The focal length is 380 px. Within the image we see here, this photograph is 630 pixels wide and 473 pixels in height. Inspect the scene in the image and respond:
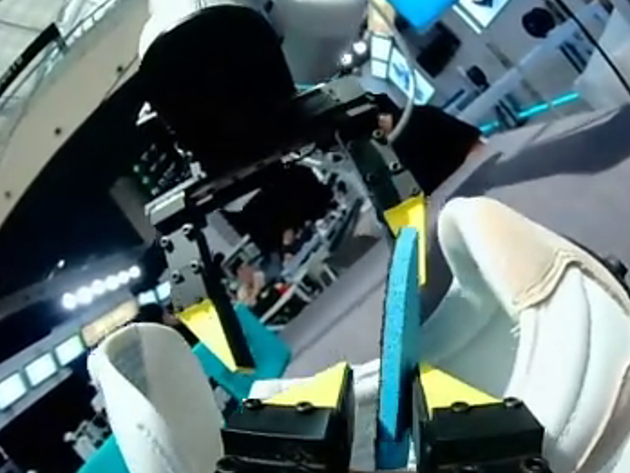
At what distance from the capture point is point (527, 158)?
50.5 centimetres

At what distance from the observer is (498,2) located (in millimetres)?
3154

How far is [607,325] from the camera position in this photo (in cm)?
7.9

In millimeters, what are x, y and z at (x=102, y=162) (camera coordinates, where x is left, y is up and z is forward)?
(3409, 1097, 5311)

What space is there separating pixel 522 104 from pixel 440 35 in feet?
4.87

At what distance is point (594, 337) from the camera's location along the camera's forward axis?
7.8 cm

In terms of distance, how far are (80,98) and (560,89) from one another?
6409 millimetres

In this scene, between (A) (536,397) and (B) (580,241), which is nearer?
(A) (536,397)

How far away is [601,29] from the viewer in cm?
164.6

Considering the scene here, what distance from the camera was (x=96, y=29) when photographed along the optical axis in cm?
456.4

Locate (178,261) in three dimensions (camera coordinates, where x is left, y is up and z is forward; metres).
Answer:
(0.069, -0.013, 0.184)

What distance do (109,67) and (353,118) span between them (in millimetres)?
6052

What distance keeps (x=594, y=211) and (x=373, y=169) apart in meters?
0.21

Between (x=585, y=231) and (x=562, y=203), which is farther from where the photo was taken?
(x=562, y=203)

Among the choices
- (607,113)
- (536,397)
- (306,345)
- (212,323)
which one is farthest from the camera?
(306,345)

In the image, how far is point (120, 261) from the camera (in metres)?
5.54

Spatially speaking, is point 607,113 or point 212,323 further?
point 607,113

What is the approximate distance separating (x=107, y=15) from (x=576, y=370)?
21.225 feet

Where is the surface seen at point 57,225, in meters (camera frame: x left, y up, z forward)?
(4.257, 0.117, 5.222)

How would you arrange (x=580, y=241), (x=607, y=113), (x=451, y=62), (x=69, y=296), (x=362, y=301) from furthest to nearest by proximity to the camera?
(x=69, y=296) → (x=451, y=62) → (x=362, y=301) → (x=607, y=113) → (x=580, y=241)

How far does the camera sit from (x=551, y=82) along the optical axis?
315.2 centimetres

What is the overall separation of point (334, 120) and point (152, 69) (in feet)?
0.30

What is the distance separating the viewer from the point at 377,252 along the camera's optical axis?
0.87 metres
